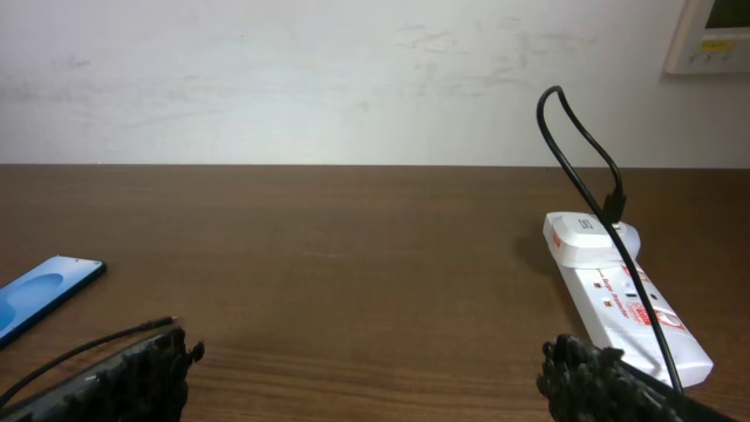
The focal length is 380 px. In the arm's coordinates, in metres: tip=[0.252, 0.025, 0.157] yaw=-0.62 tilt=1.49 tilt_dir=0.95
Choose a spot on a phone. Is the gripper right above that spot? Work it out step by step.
Phone: at (53, 281)
Spot straight below the gripper: below the image
Error right in the image ~ -0.335 m
Error up in the image ~ 0.232 m
Image right, in the arm's axes = (cos(yaw), sin(yaw)) = (cos(-0.62), sin(-0.62)) = (0.814, -0.581)
Image up, in the arm's axes = (-sin(yaw), cos(yaw)) = (0.581, 0.814)
Move = error right * image right + error up * image up = -0.335 * (0.814, -0.581) + 0.232 * (0.581, 0.814) = (-0.138, 0.383) m
New position = tip + move = (0.252, 0.025) + (-0.138, 0.383) = (0.114, 0.408) m
Distance to move = sqrt((-0.138)**2 + 0.383**2) = 0.407 m
Lined up (within 0.02 m)? 0.407 >= 0.02, so no
